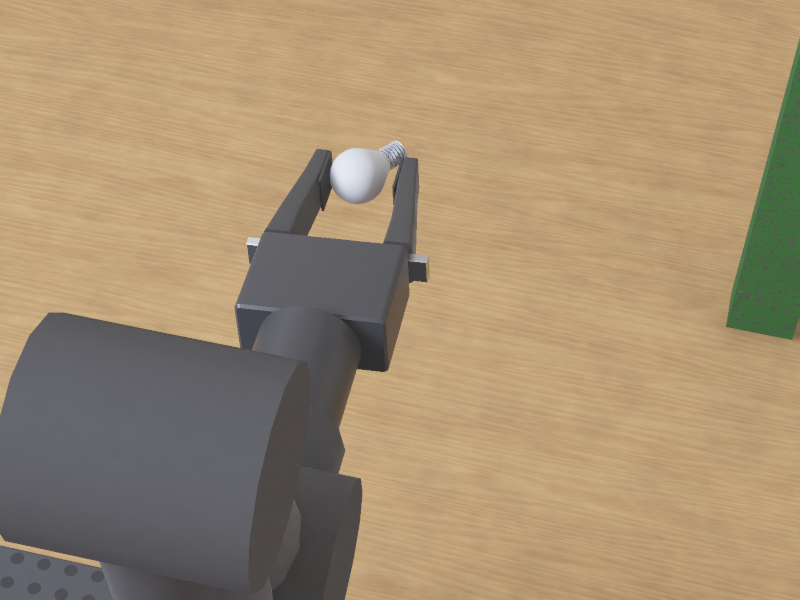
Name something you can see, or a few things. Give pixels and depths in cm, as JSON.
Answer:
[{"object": "bulb", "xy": [364, 171], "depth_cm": 103.5}]

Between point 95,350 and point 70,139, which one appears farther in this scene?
point 70,139

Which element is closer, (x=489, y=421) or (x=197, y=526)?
(x=197, y=526)

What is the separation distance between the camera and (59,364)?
25.51 inches

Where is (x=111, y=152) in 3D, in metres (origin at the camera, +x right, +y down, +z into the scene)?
(-0.358, -0.183, 2.296)

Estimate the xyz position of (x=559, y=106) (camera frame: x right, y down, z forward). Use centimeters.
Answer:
(20.5, -24.8, 237.0)

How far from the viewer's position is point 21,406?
64.1 centimetres

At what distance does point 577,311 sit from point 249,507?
1.551 m

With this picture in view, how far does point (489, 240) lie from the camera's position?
222.4 cm

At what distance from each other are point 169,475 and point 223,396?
0.033 m

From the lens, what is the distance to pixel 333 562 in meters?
0.820

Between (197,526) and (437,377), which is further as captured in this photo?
(437,377)

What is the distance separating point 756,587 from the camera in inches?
76.09

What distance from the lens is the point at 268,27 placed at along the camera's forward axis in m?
2.447

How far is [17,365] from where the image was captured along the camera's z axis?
647 mm

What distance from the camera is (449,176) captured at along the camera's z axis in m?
2.288

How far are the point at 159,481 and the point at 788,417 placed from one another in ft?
5.019

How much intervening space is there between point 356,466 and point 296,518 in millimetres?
1212
